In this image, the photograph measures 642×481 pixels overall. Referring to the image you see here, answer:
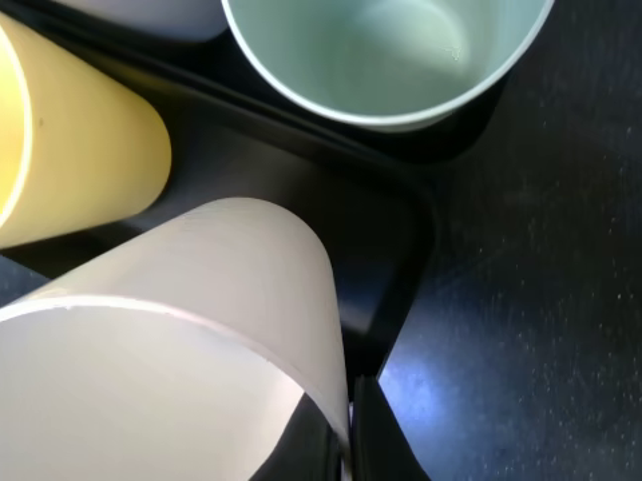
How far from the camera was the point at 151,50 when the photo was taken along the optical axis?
0.19 meters

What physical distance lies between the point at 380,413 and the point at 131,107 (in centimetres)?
14.5

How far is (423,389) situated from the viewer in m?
0.18

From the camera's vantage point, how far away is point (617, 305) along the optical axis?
16.9 centimetres

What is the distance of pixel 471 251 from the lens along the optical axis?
0.17 meters

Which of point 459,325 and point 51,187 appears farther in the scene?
point 459,325

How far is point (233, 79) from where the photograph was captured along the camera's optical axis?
18.8cm

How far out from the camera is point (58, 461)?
10.6 cm

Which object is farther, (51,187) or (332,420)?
(51,187)

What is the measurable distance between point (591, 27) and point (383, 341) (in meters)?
0.15

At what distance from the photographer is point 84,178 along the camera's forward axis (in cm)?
13.7

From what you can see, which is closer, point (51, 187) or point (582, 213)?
point (51, 187)

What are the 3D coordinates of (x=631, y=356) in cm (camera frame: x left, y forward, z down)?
(-12.6, 16.9, 4.7)

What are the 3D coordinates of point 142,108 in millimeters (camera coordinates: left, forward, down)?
(70, 177, -52)

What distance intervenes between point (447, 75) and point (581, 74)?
0.05 m

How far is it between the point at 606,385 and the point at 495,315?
2.09 inches

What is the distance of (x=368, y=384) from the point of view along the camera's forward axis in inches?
3.58

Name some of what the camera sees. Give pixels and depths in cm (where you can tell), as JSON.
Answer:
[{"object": "cream cup", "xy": [158, 321]}, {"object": "pale green cup", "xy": [384, 54], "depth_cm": 17.0}]
